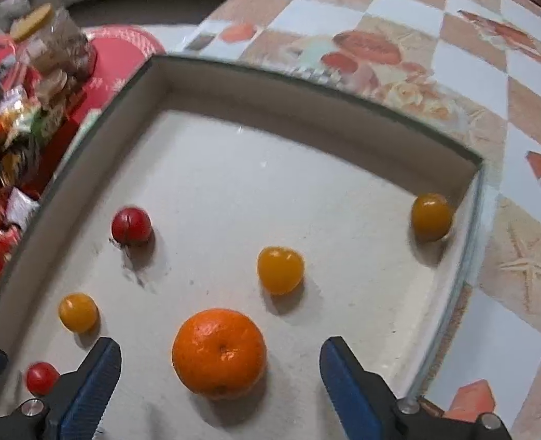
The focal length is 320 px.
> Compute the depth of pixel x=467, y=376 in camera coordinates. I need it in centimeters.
12.4 centimetres.
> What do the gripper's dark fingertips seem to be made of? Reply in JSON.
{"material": "rubber"}
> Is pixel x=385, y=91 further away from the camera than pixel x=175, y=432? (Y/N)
Y.
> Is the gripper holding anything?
No, there is nothing between the gripper's fingers.
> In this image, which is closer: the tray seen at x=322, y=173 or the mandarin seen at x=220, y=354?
The mandarin.
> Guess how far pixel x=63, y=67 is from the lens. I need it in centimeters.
48.8 centimetres.
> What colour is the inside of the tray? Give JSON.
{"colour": "white"}
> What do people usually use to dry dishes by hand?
A tea towel
